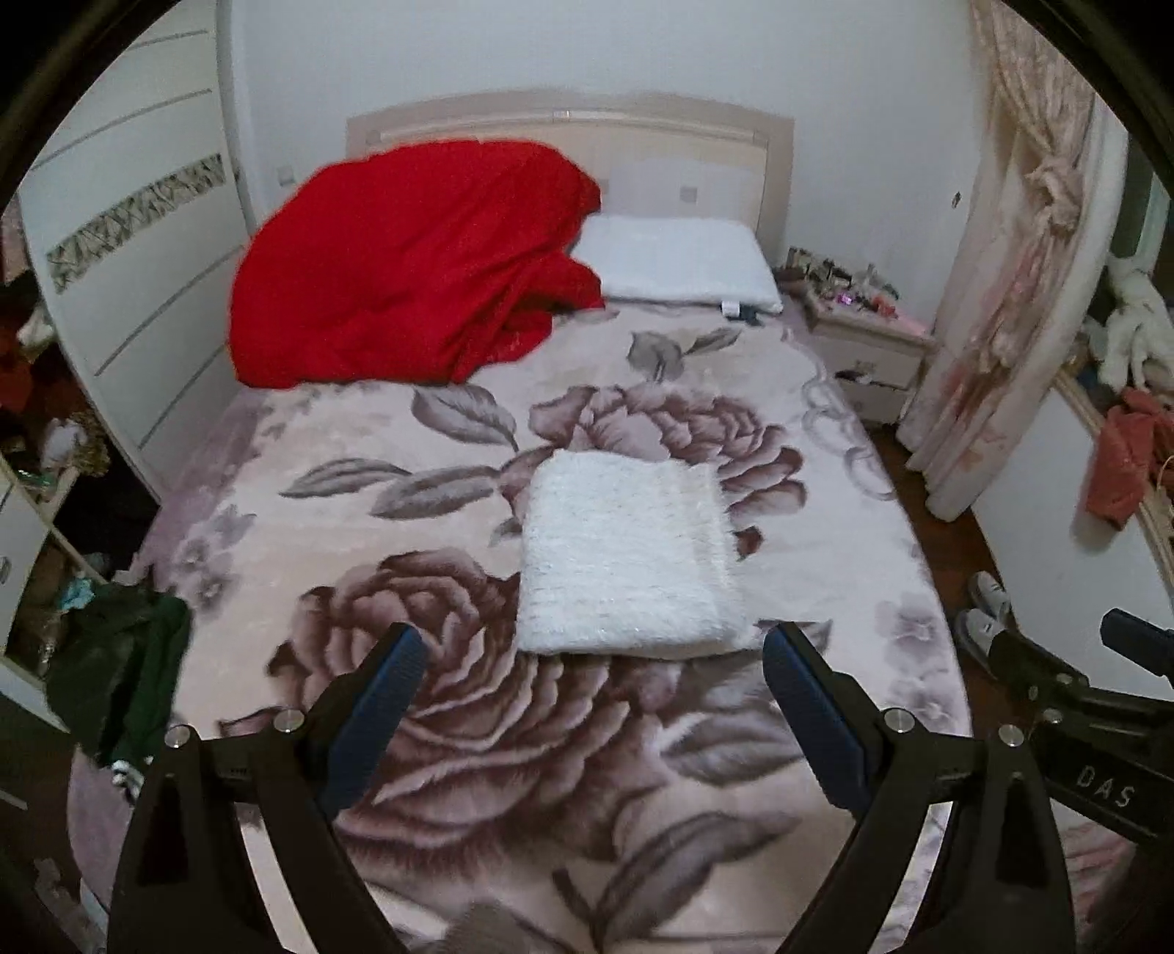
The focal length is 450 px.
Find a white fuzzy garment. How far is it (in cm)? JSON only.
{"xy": [629, 555], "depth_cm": 48.1}
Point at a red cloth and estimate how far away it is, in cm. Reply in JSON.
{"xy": [425, 263], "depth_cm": 76.2}
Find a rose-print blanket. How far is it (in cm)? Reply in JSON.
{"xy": [621, 803], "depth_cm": 37.8}
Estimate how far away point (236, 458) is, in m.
0.659
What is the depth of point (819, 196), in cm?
105.9
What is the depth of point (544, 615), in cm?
44.8
